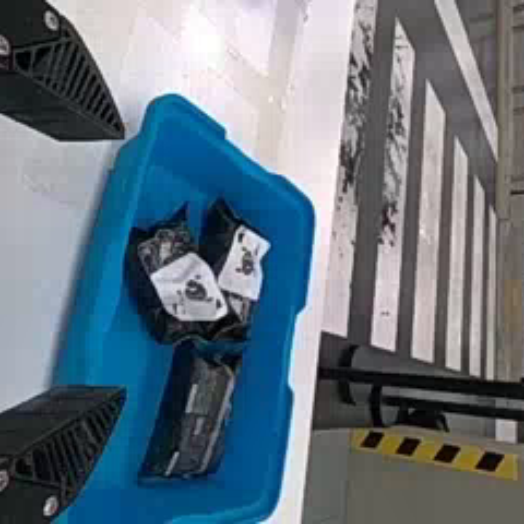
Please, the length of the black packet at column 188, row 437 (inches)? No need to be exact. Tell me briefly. About 4 in.
